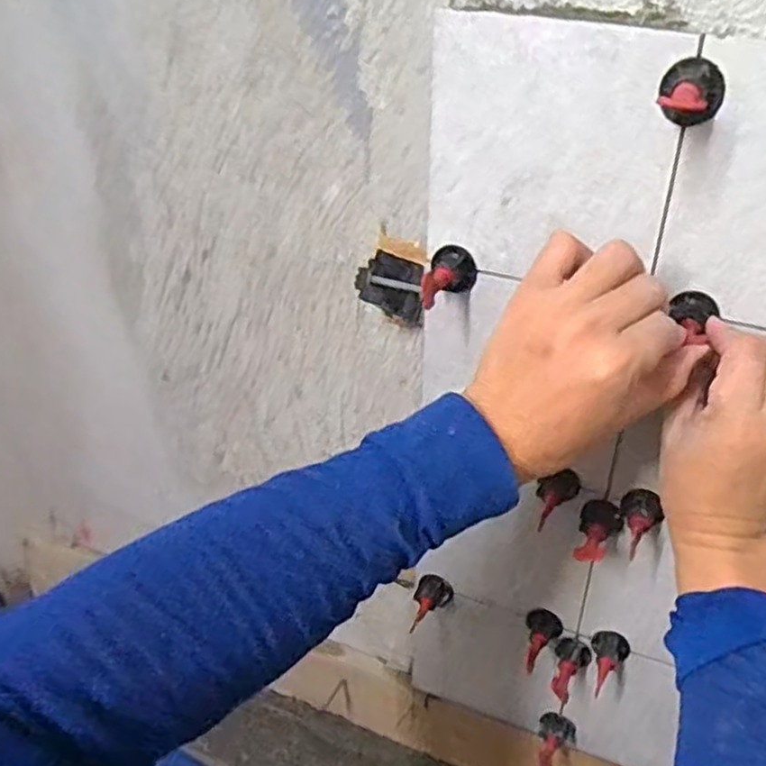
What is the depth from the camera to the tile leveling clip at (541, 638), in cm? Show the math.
Edges: (529, 610), (530, 674)
Physical size across the line of sight ≈ 5.2 cm
Apparent size = √((530 - 529)² + (674 - 610)²) = 64 px
Focal length ≈ 720 px
Depth = focal length · physical size / apparent size = 720 · 5.2 / 64 = 58.5 cm
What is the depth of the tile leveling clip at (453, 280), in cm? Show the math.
Edges: (462, 247), (426, 309)
Physical size across the line of sight ≈ 4.6 cm
Apparent size = √((462 - 426)² + (309 - 247)²) = 72 px
Depth = focal length · physical size / apparent size = 720 · 4.6 / 72 = 46.0 cm
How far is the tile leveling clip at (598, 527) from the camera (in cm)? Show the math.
Edges: (594, 498), (594, 562)
Physical size across the line of sight ≈ 4.6 cm
Apparent size = 562 - 498 = 64 px
Depth = focal length · physical size / apparent size = 720 · 4.6 / 64 = 51.7 cm
